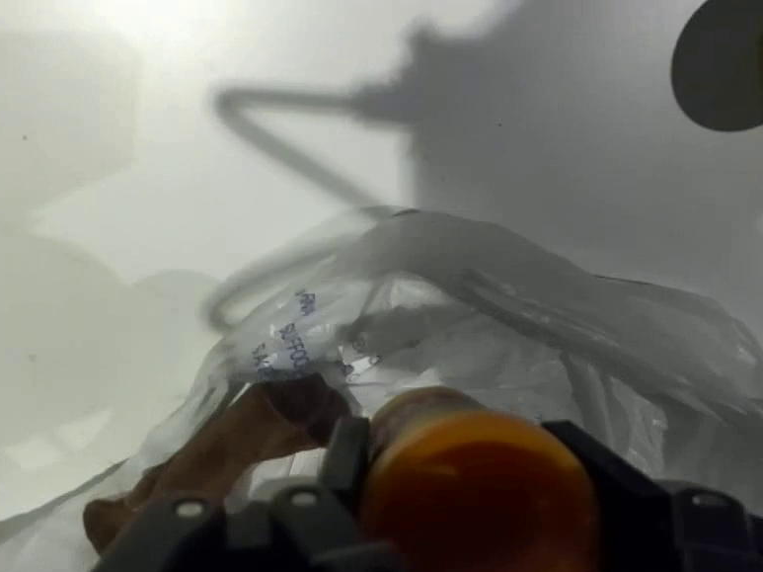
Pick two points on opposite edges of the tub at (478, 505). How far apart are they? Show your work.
Real size ≈ 4.7 cm
Edge pixels: (361, 490), (599, 524)
Apparent size = √((599 − 361)² + (524 − 490)²) = 240 px
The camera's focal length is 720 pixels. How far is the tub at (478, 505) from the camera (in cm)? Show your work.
Distance = focal length × real size ÷ apparent size = 720 × 4.7 ÷ 240 = 14.1 cm
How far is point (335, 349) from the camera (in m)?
0.259
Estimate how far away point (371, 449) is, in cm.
16.5
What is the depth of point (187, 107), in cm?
27.8
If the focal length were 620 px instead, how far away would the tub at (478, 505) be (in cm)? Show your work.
Distance = focal length × real size ÷ apparent size = 620 × 4.7 ÷ 240 = 12.1 cm
